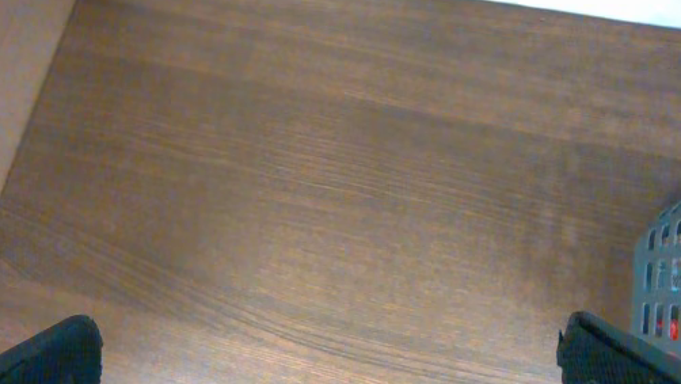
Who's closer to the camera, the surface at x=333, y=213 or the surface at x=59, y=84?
Of the surface at x=333, y=213 and the surface at x=59, y=84, the camera is closer to the surface at x=333, y=213.
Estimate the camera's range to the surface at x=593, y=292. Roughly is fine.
The estimated depth of the surface at x=593, y=292 from the camera is 43 cm.
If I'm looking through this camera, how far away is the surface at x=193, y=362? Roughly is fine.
In this image, the depth of the surface at x=193, y=362 is roughly 45 cm.
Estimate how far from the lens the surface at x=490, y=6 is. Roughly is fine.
The surface at x=490, y=6 appears at a camera distance of 50 cm.
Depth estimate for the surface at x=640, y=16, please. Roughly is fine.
The surface at x=640, y=16 sits 47 cm from the camera.
